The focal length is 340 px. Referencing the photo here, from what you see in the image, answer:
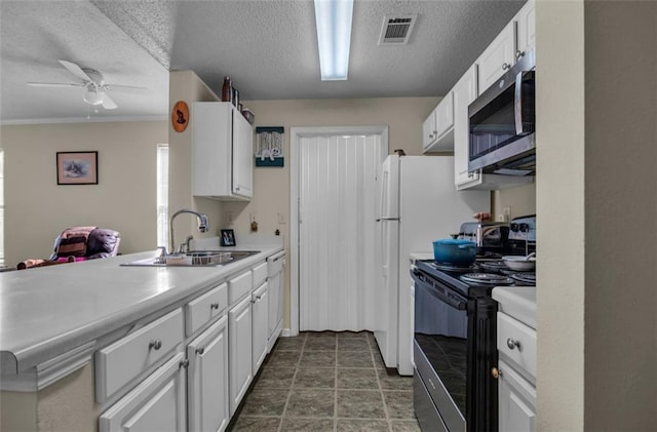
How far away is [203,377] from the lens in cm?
137

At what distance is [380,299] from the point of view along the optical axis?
2.82 m

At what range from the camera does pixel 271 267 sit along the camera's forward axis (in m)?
2.79

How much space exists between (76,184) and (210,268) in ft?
14.3

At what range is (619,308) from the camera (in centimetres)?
56

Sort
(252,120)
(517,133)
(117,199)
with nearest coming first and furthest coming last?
(517,133)
(252,120)
(117,199)

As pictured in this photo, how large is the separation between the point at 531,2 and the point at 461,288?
1321mm

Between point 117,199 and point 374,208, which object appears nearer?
point 374,208

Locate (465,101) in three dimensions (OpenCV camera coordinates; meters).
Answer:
(0.91, -0.76, 2.24)

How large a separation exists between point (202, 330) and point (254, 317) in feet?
2.72

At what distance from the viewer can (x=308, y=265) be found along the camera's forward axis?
3.50m

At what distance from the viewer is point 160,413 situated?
105 cm

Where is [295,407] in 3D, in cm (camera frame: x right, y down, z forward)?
(-20, 117, 205)

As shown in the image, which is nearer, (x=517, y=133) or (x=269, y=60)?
(x=517, y=133)

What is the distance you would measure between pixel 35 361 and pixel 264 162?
2959 mm

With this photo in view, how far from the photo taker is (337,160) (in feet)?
11.4

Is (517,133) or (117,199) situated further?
(117,199)

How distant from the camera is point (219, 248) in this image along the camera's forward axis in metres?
3.12

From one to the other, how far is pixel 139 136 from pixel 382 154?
11.4ft

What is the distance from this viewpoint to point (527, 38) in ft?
5.07

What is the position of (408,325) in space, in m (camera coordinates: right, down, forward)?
(0.58, 0.80, 2.45)

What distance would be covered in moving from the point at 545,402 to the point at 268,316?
2.26 m

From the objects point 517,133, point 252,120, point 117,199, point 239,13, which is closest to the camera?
point 517,133
